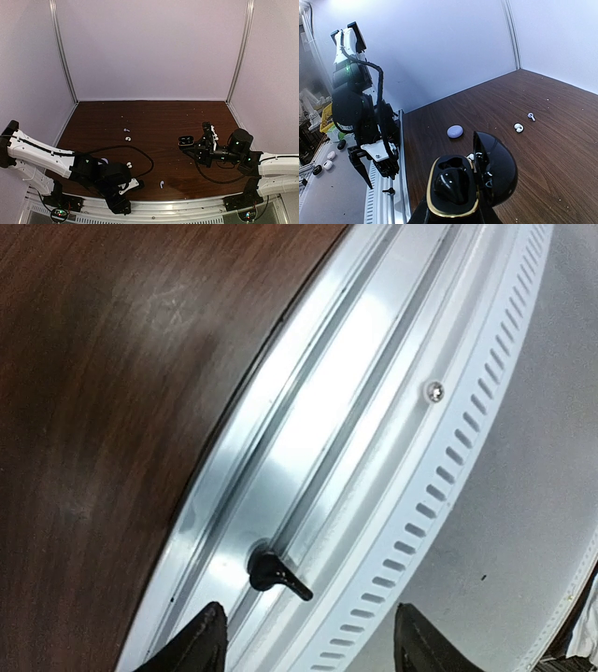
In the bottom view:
Point (157, 518) lies at roughly 4.4 inches from the camera.
Looking through the camera, point (258, 276) is about 4.2 inches away.
The distance separating point (552, 287) and the slotted white rail at pixel (487, 425) is roughly 5.7 inches.
